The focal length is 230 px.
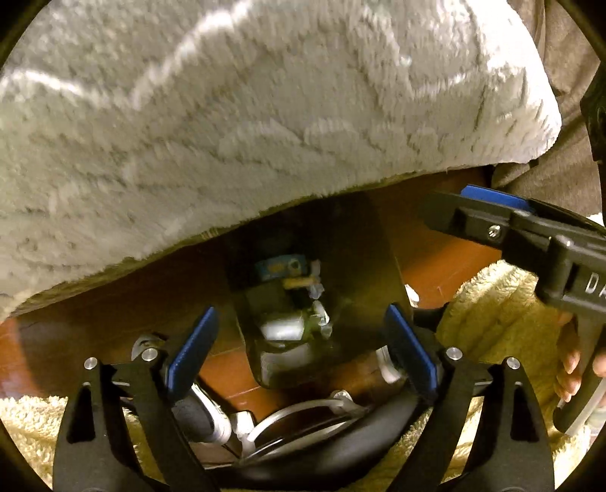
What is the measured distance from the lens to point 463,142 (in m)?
0.127

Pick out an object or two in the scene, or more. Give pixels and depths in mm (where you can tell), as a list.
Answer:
- dark trash bin (364, 273)
- fluffy grey bedspread (227, 114): 57 mm

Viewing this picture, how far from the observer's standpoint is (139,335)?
1.129 feet

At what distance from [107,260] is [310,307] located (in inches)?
14.50

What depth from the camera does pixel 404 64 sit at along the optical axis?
56 millimetres

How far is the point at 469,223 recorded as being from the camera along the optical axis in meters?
0.080

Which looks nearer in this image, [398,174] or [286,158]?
[286,158]

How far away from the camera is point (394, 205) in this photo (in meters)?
0.540

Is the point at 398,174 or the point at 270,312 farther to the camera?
the point at 270,312

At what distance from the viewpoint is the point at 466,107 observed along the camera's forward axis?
86 mm

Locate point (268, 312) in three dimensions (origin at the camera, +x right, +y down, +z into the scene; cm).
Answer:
(-6.3, 12.1, 40.0)

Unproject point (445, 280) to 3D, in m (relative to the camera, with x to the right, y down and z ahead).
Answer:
(0.375, 0.097, 0.531)

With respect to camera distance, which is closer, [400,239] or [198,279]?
[198,279]

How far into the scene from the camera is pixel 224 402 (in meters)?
0.351

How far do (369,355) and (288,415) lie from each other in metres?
0.211

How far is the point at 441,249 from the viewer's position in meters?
0.552

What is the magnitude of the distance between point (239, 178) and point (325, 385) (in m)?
0.451

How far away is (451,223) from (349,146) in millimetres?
57
